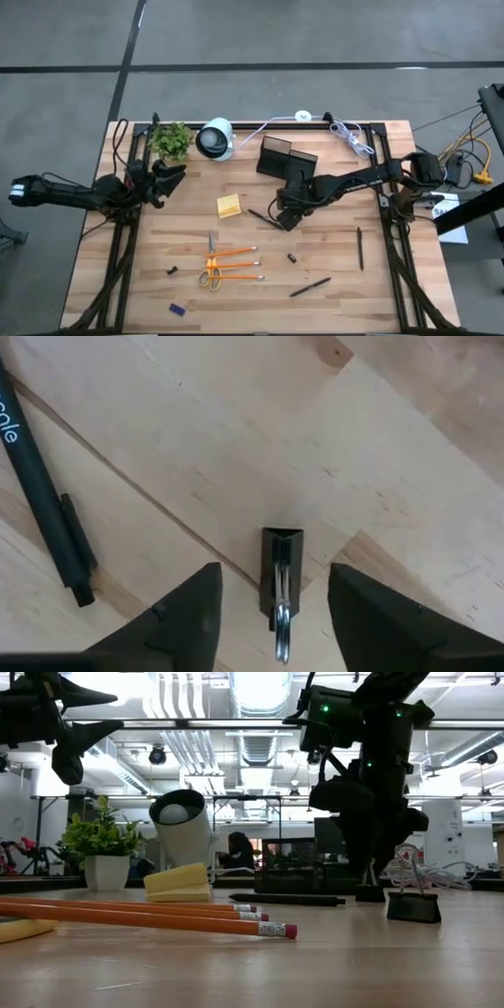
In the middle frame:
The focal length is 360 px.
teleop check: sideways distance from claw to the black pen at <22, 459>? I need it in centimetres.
left 9.1 centimetres
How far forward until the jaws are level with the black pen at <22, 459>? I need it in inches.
roughly 1.1 inches
